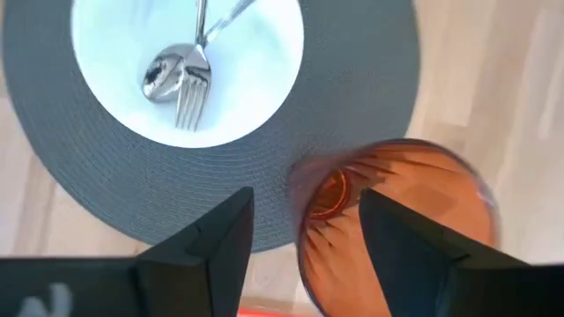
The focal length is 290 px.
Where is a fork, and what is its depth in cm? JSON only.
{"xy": [190, 84], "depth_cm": 25.5}
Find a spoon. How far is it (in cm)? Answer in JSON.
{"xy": [166, 72], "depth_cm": 24.2}
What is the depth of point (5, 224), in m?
0.262
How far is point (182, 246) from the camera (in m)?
0.062
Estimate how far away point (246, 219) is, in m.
0.086
